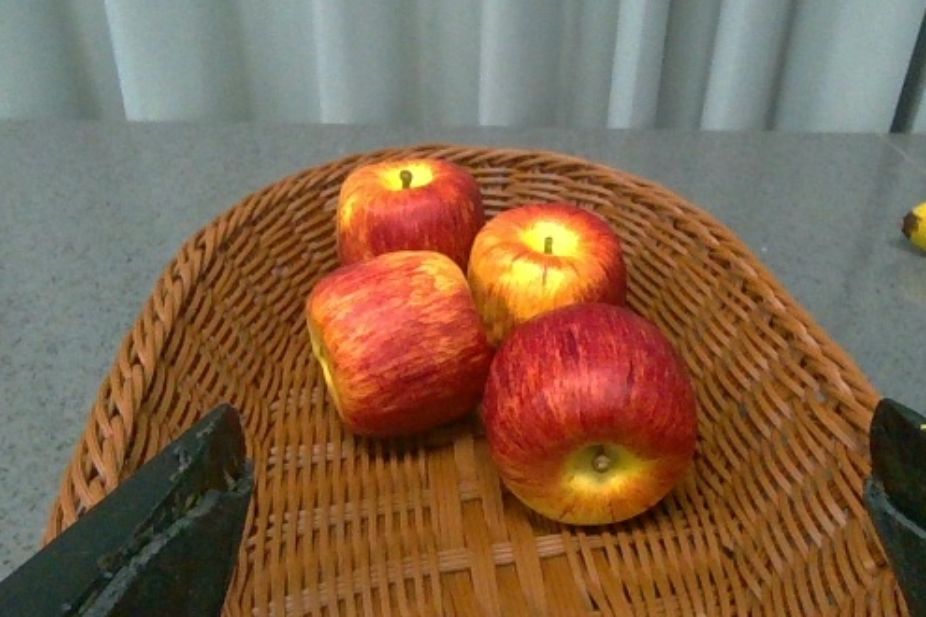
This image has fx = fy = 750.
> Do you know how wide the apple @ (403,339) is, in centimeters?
5.9 centimeters
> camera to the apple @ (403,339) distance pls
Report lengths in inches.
10.1 inches
